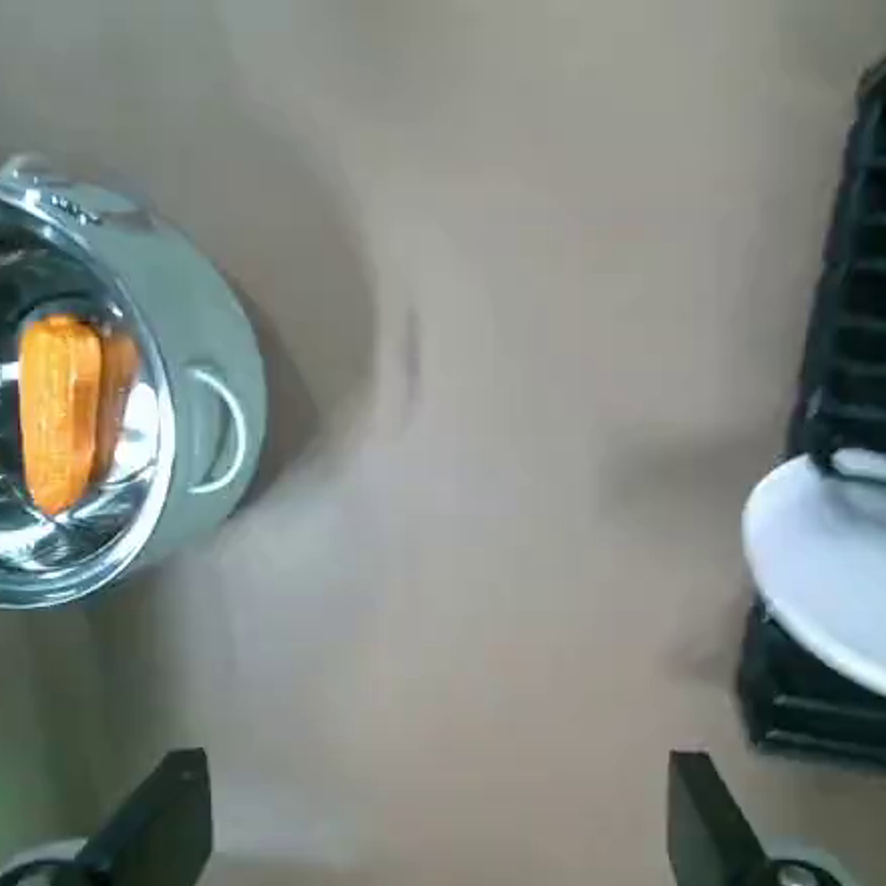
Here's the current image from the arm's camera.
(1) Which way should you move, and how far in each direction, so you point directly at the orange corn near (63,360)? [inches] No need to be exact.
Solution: 10 in left, 4 in up.
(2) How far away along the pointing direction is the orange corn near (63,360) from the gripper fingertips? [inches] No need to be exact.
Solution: 13 in.
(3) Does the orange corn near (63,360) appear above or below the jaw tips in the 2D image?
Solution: Above.
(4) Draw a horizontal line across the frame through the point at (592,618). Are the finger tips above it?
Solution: No.
